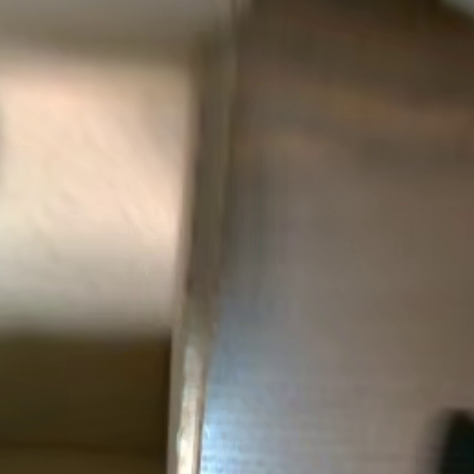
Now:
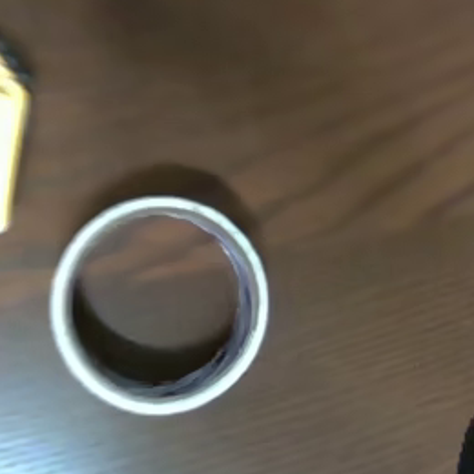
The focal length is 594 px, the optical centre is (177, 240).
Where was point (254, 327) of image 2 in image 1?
out of view
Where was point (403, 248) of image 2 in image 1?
out of view
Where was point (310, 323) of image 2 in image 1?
out of view
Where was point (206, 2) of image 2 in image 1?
out of view
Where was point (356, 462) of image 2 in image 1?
out of view
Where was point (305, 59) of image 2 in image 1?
out of view
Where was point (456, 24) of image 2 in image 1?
out of view
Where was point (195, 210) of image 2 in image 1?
out of view
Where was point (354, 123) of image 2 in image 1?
out of view
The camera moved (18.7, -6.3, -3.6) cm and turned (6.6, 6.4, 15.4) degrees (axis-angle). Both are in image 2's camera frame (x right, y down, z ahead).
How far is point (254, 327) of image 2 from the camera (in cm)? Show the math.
In image 1: out of view, so can't triangulate
Depth ~ 25.3 cm
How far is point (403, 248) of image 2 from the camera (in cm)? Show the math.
In image 1: out of view, so can't triangulate
Depth ~ 27.9 cm
